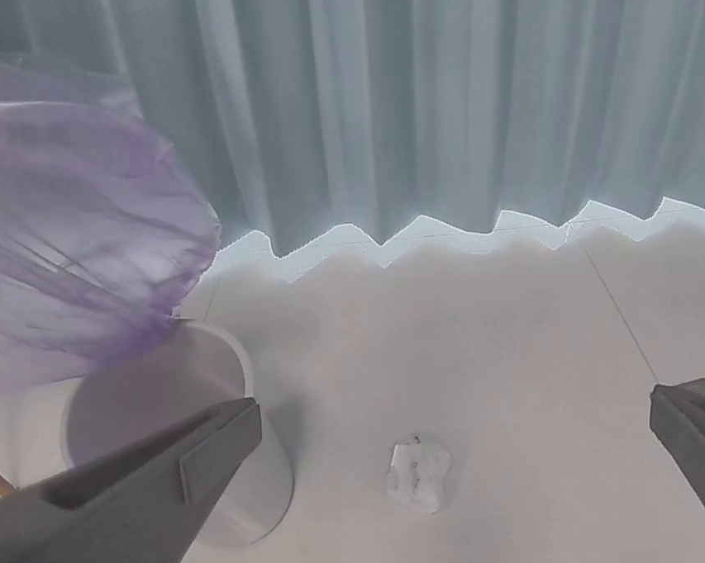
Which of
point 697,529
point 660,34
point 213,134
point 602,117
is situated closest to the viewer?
point 697,529

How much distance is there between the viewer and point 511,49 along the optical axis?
61.3 cm

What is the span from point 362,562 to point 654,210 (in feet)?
2.92

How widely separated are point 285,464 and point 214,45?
69.2 cm

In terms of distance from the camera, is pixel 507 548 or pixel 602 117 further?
pixel 602 117

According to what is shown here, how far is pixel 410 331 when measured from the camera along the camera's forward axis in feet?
2.53

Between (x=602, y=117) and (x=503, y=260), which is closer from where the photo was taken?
(x=602, y=117)

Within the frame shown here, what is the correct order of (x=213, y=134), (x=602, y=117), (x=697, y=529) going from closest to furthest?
(x=697, y=529) < (x=602, y=117) < (x=213, y=134)

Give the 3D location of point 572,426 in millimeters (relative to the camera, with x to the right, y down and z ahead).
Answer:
(312, 227, 575)

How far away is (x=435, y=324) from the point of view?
770mm

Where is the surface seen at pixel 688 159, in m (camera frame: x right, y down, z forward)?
(0.725, -0.245, 0.718)

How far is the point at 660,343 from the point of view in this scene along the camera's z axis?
24.62 inches

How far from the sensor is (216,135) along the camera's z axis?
0.83 m

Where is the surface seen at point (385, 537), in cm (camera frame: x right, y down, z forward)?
(2.9, 33.4, 53.1)

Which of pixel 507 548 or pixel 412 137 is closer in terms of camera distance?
pixel 507 548

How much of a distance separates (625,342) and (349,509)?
51.7cm

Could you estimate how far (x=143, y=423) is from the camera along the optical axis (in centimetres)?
56.3

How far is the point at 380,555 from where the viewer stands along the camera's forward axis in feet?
1.70

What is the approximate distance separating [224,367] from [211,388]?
0.07 m

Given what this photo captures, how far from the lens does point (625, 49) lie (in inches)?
23.31

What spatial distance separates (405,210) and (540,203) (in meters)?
0.29

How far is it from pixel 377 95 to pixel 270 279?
17.69 inches

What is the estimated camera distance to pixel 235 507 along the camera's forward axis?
0.47 meters
